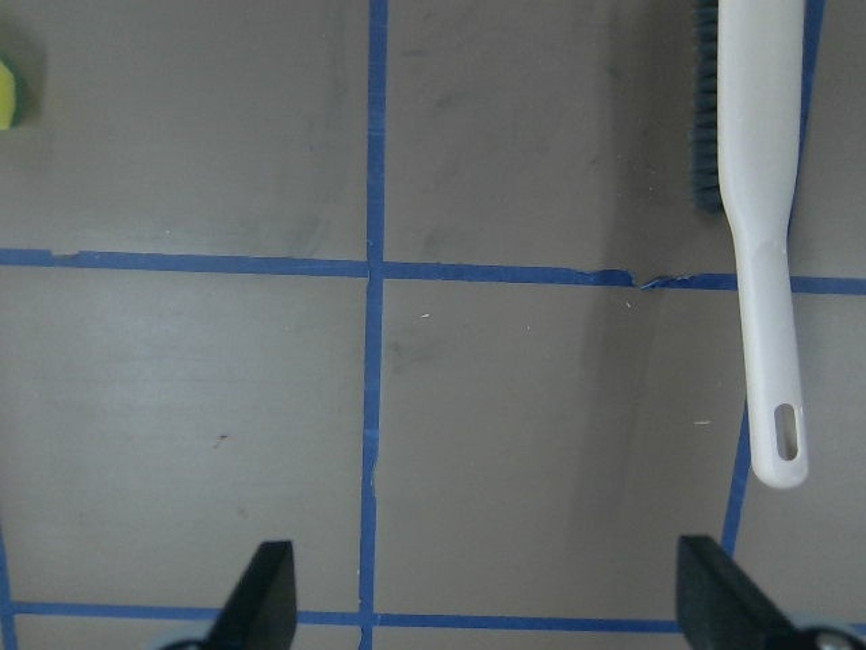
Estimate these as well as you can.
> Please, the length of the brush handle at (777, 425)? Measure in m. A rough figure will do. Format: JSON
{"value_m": 0.12}
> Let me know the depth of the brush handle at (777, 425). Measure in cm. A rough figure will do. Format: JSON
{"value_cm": 30}
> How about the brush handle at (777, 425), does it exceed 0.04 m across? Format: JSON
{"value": false}
